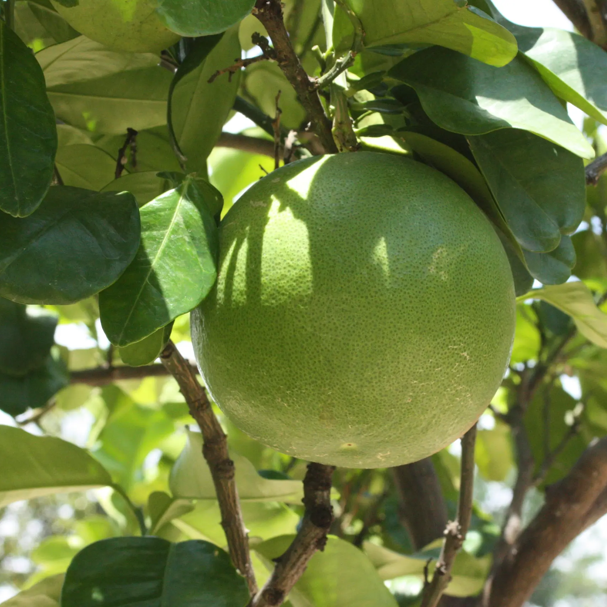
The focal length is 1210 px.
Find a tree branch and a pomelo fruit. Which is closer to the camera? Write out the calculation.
Tree branch: at (214, 459), depth ≈ 63.2 cm
Pomelo fruit: at (356, 310), depth ≈ 50.3 cm
Depths: 50.3 < 63.2
Closer to the camera: pomelo fruit
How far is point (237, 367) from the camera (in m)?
0.523
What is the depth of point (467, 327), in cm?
52.0
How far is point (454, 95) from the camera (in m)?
0.539
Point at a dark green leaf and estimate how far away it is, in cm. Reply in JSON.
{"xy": [489, 97], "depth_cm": 54.0}
